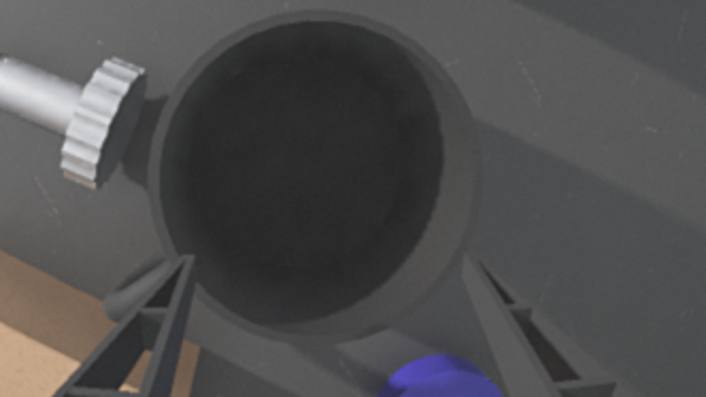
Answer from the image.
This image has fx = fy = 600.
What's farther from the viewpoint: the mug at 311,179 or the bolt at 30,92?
Measured from the camera, the farther of the mug at 311,179 and the bolt at 30,92 is the mug.

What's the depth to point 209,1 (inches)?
The distance between the lens and point 209,1 is 9.0 in.

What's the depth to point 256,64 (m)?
The distance between the lens and point 256,64 is 0.232 m.

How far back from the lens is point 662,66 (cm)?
Point 662,66 sits 26.8 cm from the camera.

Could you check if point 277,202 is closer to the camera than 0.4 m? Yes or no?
Yes.

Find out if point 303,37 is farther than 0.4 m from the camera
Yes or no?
No.

